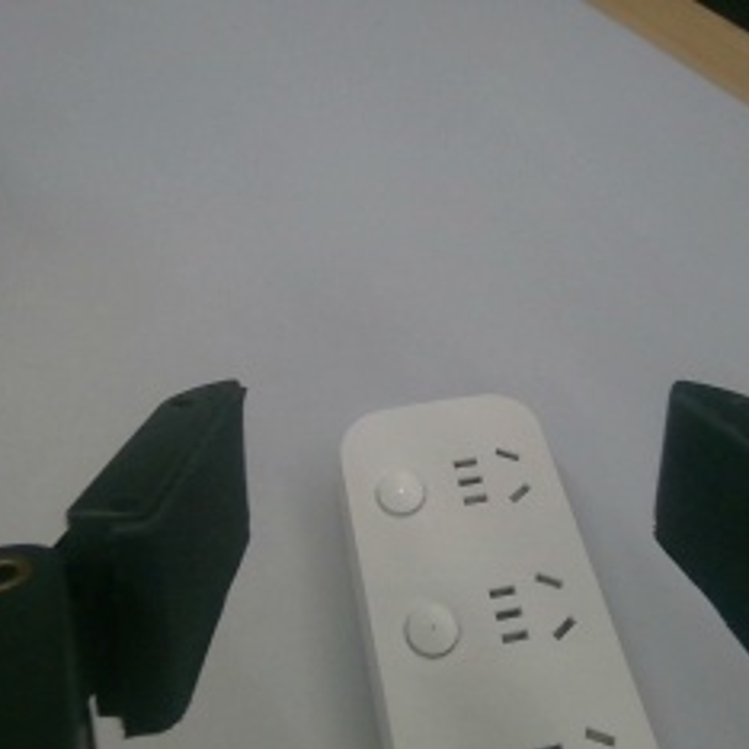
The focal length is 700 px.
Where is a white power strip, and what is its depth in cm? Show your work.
Pixel: (497, 664)
Endpoints: (364, 615), (595, 576)
Apparent size = sqrt((595 - 364)^2 + (615 - 576)^2) = 234 px
Real size ≈ 6.8 cm
Depth = focal length * real size / apparent size = 700 * 6.8 / 234 = 20.3 cm
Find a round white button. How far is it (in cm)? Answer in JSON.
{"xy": [430, 622], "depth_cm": 19.2}
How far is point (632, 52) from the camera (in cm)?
41.8
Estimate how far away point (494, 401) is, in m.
0.234
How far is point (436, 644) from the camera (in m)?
0.189
